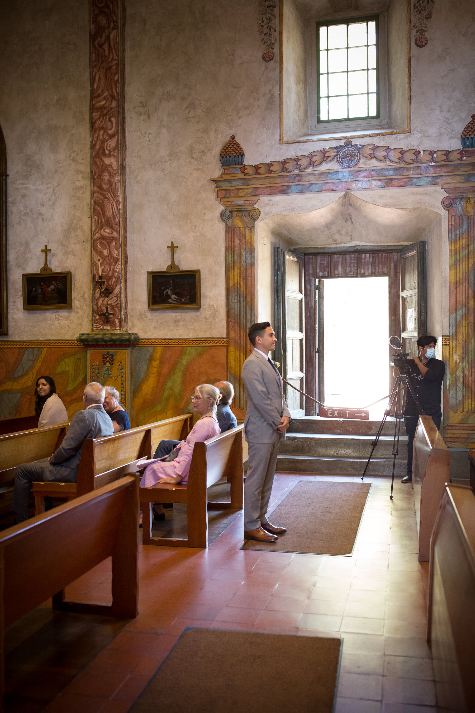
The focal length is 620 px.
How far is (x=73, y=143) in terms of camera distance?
28.8 ft

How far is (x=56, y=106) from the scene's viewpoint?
8844 mm

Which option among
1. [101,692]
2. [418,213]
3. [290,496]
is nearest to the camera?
[101,692]

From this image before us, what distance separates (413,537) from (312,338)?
5.10 m

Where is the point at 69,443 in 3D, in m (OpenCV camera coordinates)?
(-1.36, 0.71, 5.00)

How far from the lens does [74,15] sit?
877 cm

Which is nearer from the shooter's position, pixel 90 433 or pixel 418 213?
pixel 90 433

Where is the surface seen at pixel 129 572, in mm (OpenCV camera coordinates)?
(-624, 1251, 3570)

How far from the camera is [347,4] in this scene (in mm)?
8562

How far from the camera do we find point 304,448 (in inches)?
326

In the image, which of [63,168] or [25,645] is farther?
[63,168]

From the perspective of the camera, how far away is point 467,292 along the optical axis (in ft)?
24.7

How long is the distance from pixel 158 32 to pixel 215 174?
2.17 meters

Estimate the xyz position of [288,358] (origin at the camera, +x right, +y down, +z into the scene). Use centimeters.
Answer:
(74, 3, 892)

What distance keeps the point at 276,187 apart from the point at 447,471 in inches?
200

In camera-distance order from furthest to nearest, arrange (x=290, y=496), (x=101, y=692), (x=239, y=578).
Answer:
(x=290, y=496) → (x=239, y=578) → (x=101, y=692)

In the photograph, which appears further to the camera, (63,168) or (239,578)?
(63,168)

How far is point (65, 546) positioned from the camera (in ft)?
9.75

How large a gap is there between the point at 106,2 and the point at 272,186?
11.7ft

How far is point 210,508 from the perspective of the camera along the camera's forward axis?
19.7ft

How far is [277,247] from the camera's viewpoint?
8875 millimetres

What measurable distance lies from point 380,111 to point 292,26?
1.66 m

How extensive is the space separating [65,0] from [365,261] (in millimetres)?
5827
